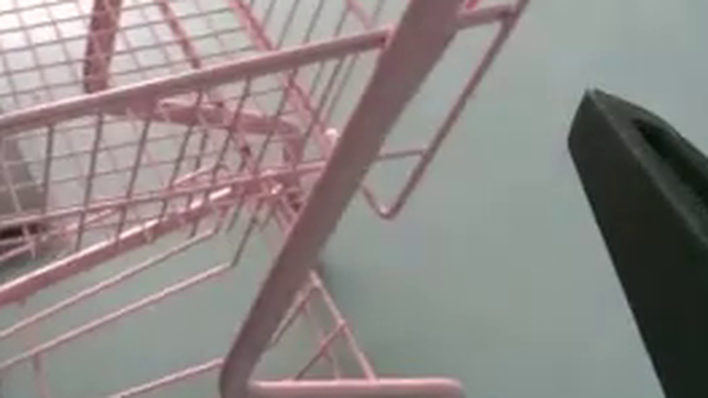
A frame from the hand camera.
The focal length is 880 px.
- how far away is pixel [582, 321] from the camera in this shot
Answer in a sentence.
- Pixel [582, 321] sits 1.32 m from the camera.
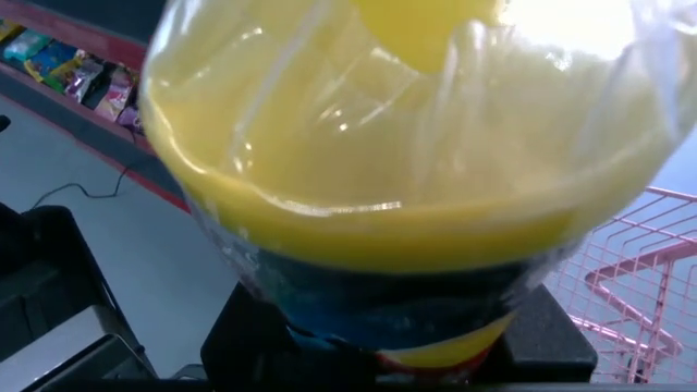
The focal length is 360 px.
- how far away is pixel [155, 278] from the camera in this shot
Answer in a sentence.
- Pixel [155, 278] sits 1.33 m from the camera.
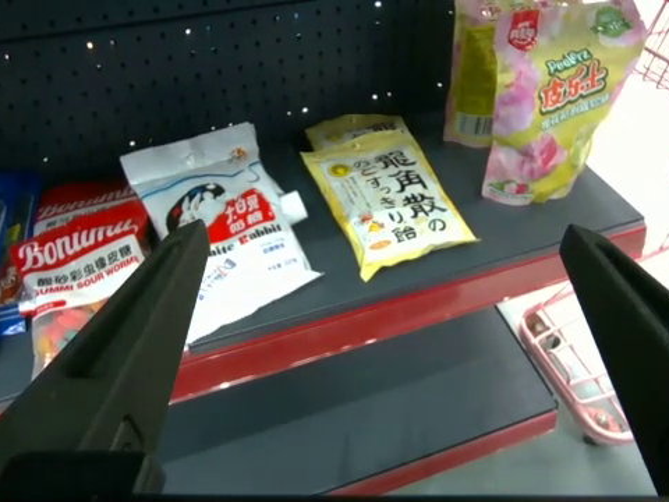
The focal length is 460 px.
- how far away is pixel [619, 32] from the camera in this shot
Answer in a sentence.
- Pixel [619, 32] sits 0.44 m from the camera.
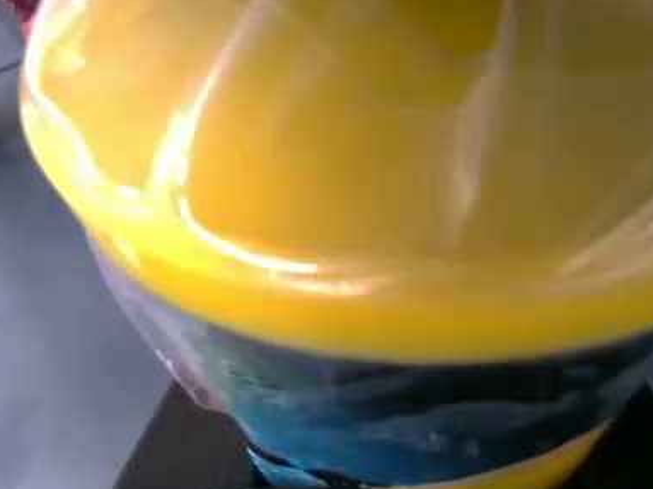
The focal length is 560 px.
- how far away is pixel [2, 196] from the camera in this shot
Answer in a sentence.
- Pixel [2, 196] sits 0.34 m from the camera.
